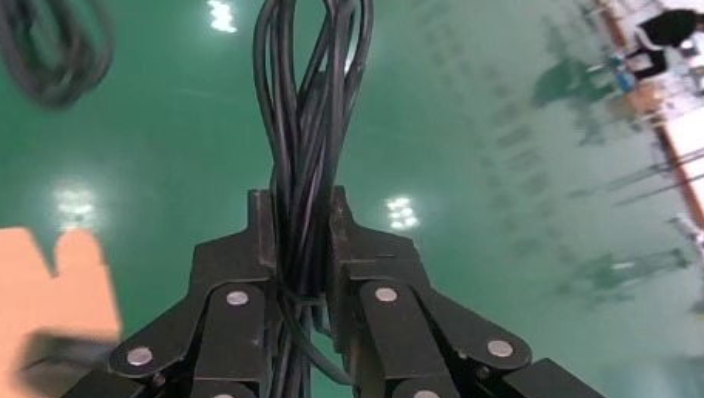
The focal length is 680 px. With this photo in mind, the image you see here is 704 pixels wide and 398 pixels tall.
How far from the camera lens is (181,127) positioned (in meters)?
0.875

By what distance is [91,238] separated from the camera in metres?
0.679

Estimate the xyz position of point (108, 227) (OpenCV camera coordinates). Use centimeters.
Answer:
(-26.7, 3.1, 70.9)

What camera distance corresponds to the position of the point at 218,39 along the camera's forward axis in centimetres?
102.4

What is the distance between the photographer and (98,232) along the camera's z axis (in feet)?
2.281

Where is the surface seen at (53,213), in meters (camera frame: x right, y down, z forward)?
(-0.308, 0.015, 0.658)

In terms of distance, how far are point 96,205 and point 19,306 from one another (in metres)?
0.194

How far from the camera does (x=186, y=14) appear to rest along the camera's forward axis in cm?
98.1

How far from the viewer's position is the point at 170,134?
85.1 cm

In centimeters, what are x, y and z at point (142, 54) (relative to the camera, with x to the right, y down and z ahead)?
(-28.0, -19.3, 87.0)

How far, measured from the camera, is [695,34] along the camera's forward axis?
383.3cm

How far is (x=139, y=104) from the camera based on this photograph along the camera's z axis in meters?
0.827

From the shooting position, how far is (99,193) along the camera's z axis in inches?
28.32
